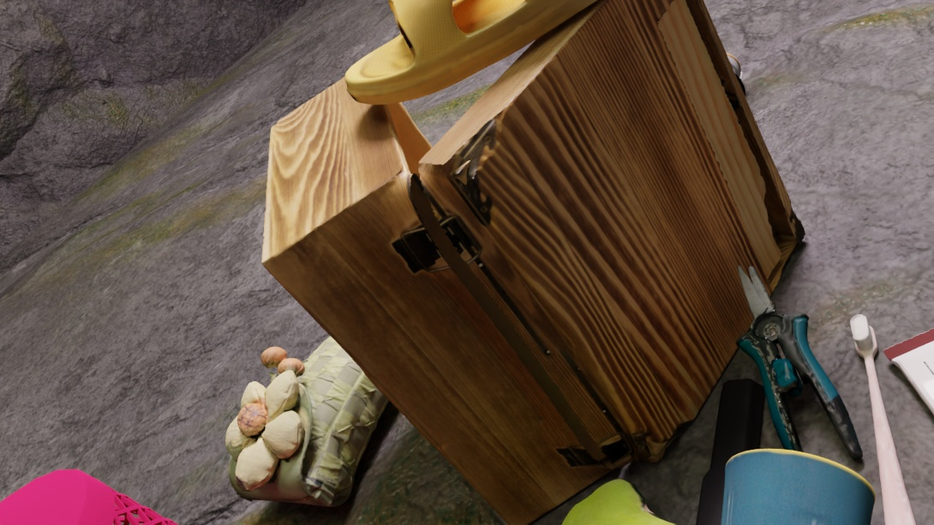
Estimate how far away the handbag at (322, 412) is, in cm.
68.9
